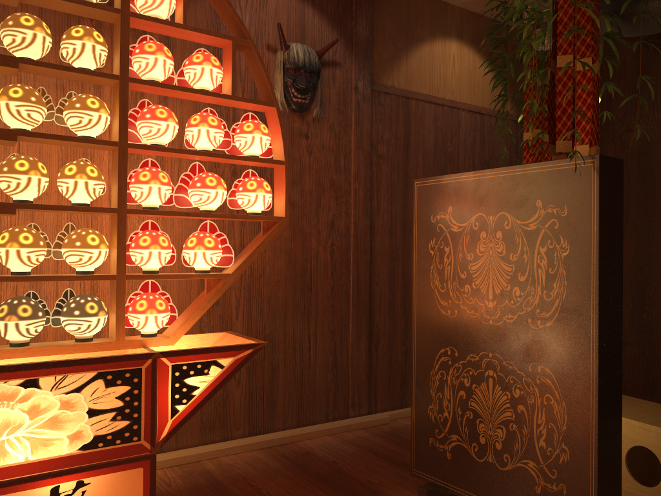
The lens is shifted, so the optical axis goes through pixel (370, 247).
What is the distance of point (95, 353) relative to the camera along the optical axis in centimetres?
203

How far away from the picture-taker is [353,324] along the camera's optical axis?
10.4 ft

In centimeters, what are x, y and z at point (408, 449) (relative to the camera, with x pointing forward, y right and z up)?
(275, 19, -97)

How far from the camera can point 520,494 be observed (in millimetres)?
1904

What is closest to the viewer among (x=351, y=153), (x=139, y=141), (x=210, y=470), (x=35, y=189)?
(x=35, y=189)

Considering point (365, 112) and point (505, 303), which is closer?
point (505, 303)

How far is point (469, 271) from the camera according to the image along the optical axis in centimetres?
209

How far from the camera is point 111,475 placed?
1.76 metres

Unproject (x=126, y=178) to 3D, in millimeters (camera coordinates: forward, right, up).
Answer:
(1900, -813, 231)

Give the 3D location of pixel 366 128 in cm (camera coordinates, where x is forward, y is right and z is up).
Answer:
(322, -2, 67)

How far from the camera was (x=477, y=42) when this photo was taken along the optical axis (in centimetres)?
375

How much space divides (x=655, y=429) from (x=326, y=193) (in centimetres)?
188

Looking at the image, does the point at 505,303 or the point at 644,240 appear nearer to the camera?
the point at 505,303

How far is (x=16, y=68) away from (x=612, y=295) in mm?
1942

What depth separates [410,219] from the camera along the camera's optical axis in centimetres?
343

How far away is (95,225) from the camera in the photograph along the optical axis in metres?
2.42

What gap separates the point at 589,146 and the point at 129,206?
1.88 metres

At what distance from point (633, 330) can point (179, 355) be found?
3.20 m

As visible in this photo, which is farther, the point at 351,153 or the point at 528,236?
the point at 351,153

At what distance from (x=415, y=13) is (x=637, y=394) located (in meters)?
2.91

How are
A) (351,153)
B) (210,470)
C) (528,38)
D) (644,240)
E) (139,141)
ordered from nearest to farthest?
(139,141)
(210,470)
(528,38)
(351,153)
(644,240)

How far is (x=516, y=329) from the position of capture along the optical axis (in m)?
1.93

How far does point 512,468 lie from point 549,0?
169 cm
